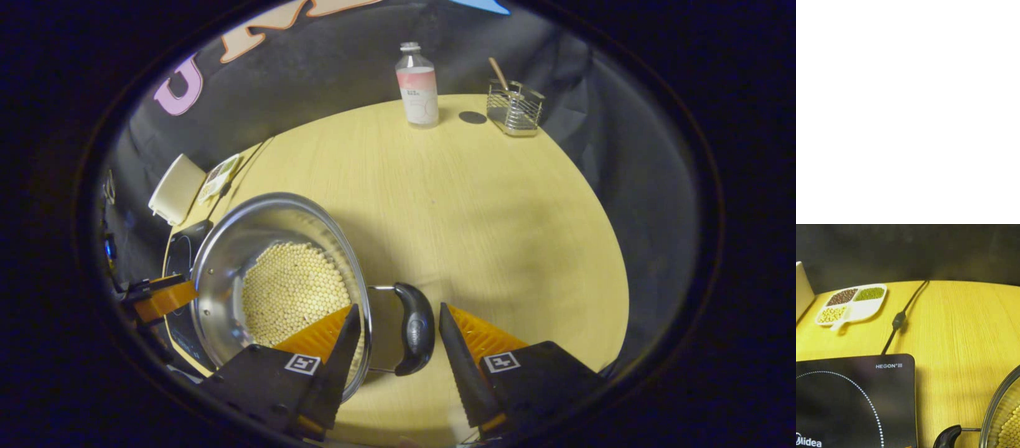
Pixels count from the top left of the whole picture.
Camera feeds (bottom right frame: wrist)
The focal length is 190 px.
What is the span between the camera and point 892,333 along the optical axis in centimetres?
31.2

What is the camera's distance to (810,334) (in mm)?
379

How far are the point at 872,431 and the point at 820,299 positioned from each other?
1.499 feet

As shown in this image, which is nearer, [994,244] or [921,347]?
[921,347]

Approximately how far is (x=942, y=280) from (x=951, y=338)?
0.777 ft

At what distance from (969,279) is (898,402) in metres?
0.410

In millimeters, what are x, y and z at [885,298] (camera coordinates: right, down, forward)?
(-58, -102, 429)

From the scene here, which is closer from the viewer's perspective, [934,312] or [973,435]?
[973,435]

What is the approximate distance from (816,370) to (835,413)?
0.278 feet

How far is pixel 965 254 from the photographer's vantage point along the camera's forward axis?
398 mm

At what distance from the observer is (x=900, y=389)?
0.203 m

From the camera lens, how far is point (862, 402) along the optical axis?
19.5 centimetres

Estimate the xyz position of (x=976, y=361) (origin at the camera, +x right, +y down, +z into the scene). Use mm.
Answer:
(106, 43, 269)

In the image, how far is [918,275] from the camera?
1.525 ft

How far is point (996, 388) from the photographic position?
0.749 ft

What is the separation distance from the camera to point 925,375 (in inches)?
10.30

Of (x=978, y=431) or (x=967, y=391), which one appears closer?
(x=978, y=431)

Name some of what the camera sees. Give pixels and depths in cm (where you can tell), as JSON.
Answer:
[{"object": "black induction cooktop", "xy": [825, 408], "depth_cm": 19.5}, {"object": "black cord", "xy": [899, 319]}, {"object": "yellow round table", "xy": [962, 322], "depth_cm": 34.0}]
